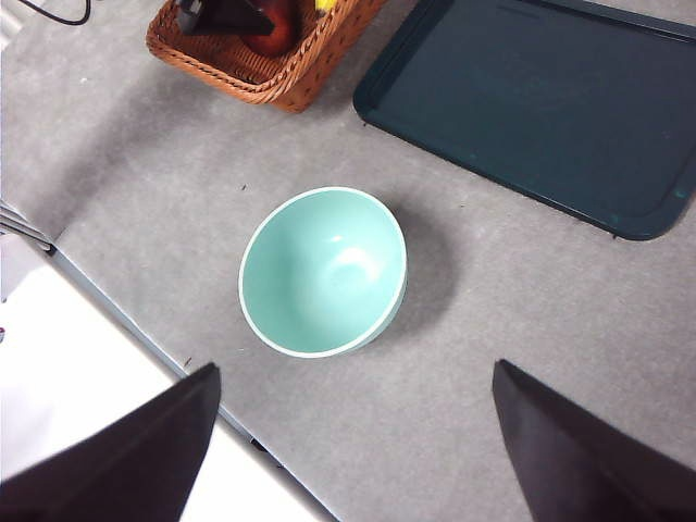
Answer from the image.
What's the length of the vector from the surface at (x=620, y=467) to the surface at (x=89, y=472)? Tell me briefly.
Answer: Looks like 8.1 cm.
What's the depth of the surface at (x=89, y=472) in this frame? Tell me briefly.
Answer: Roughly 7.5 cm from the viewpoint.
What's the depth to the surface at (x=607, y=116)? Tell me briefly.
Answer: I'd estimate 35.1 cm.
Estimate the distance from the camera to the surface at (x=507, y=34). Tell me briefly.
Answer: It's about 40.5 cm away.
Please compare the surface at (x=620, y=467) and the surface at (x=390, y=388) and say which is nearer to the camera. Tell me briefly.
Answer: the surface at (x=620, y=467)
What's the distance from my viewpoint to the surface at (x=481, y=380)? Tell me briefly.
Answer: Looks like 32.1 cm.
Estimate the distance that separates the surface at (x=481, y=380) and the surface at (x=542, y=95). Tell me briefly.
Answer: It comes to 21.9 cm.
